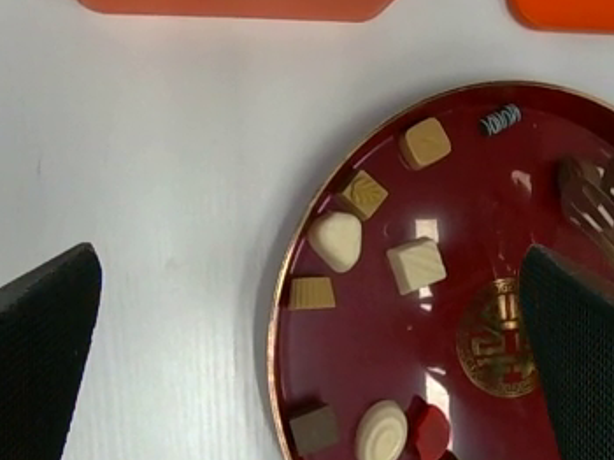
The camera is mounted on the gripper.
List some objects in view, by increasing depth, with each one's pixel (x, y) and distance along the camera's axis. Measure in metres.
brown square chocolate: [314, 431], 0.360 m
beige square chocolate: [307, 294], 0.369 m
white oval chocolate: [335, 236], 0.374 m
beige square chocolate: [362, 195], 0.381 m
beige square chocolate: [416, 264], 0.385 m
beige square chocolate: [425, 143], 0.396 m

